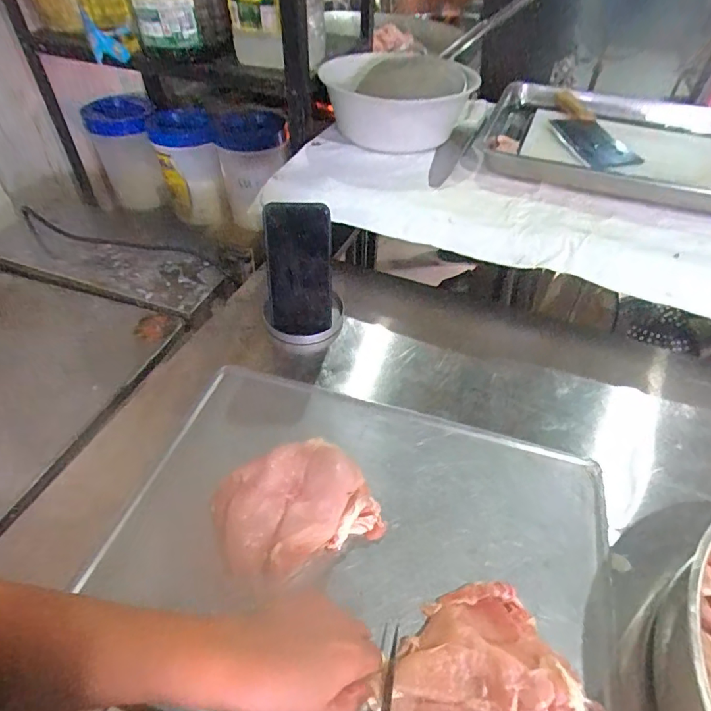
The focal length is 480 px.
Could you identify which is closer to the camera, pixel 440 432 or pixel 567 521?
pixel 567 521

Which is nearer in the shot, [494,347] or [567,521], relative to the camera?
[567,521]

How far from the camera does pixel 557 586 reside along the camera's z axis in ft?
1.40

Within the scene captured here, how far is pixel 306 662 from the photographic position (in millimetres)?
317

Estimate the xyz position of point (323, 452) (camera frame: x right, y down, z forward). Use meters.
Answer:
(-0.034, 0.104, 0.511)

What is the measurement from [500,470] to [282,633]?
0.28m

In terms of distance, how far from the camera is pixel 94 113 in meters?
1.29

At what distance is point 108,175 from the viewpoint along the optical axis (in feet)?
4.10

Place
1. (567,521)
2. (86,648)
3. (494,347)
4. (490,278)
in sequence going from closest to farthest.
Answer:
(86,648), (567,521), (490,278), (494,347)

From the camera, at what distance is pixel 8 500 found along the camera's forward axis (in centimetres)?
50.4

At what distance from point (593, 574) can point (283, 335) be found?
43.5cm

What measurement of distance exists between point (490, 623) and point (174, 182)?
119.2 centimetres

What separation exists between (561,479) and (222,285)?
1.839ft

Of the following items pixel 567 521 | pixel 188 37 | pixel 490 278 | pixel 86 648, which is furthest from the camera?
pixel 188 37

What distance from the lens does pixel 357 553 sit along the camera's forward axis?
44.8 cm

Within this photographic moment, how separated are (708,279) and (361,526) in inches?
20.76

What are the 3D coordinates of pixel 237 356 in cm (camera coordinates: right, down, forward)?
(-15.5, 0.1, 62.8)

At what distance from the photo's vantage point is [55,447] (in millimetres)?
555

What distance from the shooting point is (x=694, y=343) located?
61.8cm

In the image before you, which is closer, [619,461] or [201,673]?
[201,673]

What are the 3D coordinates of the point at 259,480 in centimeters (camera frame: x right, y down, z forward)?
(-9.3, 12.1, 46.1)

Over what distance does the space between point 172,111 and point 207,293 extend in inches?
24.75

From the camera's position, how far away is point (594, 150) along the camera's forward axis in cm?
85.0
